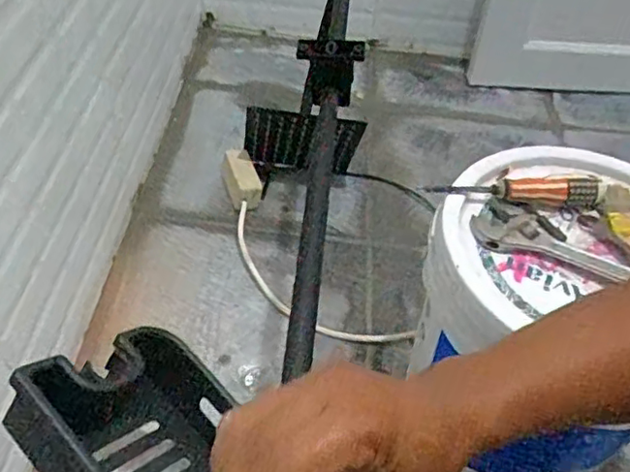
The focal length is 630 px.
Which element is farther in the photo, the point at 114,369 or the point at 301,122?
the point at 301,122

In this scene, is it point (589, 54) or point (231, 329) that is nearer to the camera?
point (231, 329)

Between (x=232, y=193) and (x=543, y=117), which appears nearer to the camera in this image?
(x=232, y=193)

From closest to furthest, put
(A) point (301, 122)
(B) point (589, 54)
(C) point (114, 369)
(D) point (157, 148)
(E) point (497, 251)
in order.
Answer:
(C) point (114, 369) → (E) point (497, 251) → (A) point (301, 122) → (D) point (157, 148) → (B) point (589, 54)

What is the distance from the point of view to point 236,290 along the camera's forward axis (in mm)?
951

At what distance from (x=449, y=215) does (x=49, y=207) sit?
0.445 metres

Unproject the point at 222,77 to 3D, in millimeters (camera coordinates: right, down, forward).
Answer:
(-193, -331, 1305)

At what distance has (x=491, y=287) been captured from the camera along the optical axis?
58.5 centimetres

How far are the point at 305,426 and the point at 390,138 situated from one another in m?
0.985

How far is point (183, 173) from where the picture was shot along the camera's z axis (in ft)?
3.553

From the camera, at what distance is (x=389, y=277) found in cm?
101.3

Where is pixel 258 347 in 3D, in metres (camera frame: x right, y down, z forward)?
(-0.079, 0.155, 0.882)

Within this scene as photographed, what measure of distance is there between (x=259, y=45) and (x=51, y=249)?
772mm

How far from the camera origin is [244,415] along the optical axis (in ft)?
0.920

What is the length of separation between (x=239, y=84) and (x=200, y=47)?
0.117 meters

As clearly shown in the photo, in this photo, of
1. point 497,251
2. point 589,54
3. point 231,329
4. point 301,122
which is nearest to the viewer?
point 497,251

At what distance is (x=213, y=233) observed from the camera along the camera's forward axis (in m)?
1.022

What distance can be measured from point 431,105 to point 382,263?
44.2 cm

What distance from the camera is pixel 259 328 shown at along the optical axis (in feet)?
2.979

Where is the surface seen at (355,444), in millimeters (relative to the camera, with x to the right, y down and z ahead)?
(16, 83, 254)

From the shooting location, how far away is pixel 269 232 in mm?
1041

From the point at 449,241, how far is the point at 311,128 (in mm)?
451

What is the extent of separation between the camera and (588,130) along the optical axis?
134.6 cm
